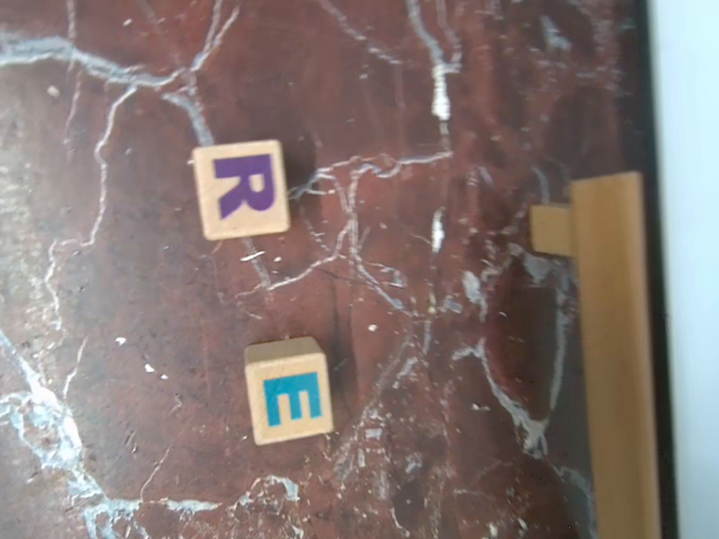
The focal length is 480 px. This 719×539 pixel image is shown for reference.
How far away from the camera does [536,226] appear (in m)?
0.218

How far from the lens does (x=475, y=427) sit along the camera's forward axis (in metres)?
0.223

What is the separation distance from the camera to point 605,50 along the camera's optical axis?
0.738 feet

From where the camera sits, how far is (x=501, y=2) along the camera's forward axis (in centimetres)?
21.2

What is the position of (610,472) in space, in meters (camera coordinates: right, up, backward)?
(0.092, -0.070, -0.180)

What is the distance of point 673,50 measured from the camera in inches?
6.40

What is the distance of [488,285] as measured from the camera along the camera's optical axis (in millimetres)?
220

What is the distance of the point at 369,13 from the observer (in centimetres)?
20.0

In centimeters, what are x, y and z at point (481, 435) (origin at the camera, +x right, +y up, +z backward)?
(5.6, -7.2, -22.4)

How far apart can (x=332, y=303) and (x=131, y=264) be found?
8.2cm

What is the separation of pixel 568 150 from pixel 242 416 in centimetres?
18.0

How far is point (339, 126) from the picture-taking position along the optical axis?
20.0 cm

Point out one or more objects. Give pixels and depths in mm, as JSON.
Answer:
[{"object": "wooden stand", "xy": [619, 433], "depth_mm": 175}]

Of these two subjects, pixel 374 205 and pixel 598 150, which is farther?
pixel 598 150

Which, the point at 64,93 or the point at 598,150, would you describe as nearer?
the point at 64,93

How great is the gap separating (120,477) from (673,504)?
215 mm

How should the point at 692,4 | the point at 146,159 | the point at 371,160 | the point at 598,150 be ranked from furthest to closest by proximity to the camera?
the point at 598,150 > the point at 371,160 > the point at 146,159 > the point at 692,4

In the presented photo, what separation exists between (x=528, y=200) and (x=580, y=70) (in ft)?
0.187
